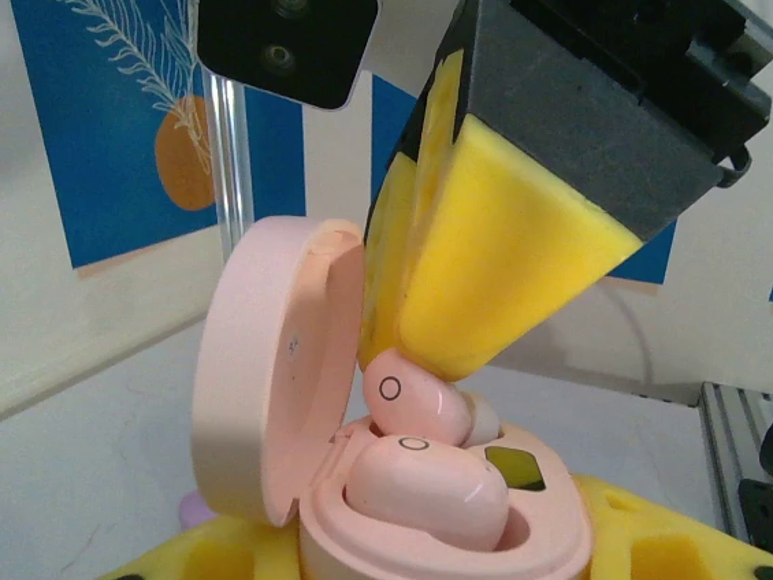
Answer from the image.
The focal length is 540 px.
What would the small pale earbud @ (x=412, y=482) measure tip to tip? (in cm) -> 2.1
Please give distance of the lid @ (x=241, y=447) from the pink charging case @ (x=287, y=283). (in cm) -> 2.0
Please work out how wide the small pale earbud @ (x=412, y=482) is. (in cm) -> 1.1
